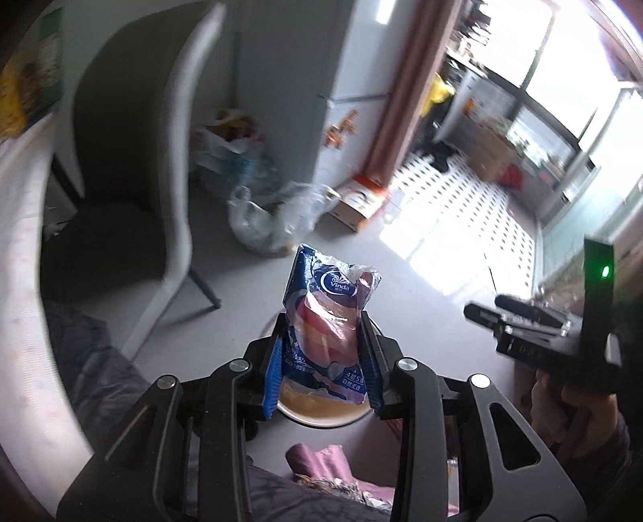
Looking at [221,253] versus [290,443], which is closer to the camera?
[290,443]

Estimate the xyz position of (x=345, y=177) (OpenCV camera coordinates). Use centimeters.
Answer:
(11.3, -38.4, 114.6)

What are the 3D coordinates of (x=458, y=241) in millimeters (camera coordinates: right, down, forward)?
(798, -90, 1280)

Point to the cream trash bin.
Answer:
(321, 414)

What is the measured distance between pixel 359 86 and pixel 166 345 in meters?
1.13

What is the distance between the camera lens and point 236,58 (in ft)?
2.47

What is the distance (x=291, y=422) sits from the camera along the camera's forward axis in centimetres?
65.4

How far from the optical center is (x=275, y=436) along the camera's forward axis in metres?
0.62

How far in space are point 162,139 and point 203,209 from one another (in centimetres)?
87.8

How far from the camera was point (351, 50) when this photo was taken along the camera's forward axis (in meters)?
0.54

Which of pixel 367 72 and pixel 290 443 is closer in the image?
pixel 290 443

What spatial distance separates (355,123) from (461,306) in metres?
0.94

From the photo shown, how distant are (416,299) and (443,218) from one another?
652mm

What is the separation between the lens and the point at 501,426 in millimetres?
46

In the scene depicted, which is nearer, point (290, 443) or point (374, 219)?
point (290, 443)

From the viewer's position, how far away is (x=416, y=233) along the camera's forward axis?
123.4 centimetres

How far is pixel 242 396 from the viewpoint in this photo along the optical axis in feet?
0.21

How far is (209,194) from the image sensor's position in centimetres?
109.0
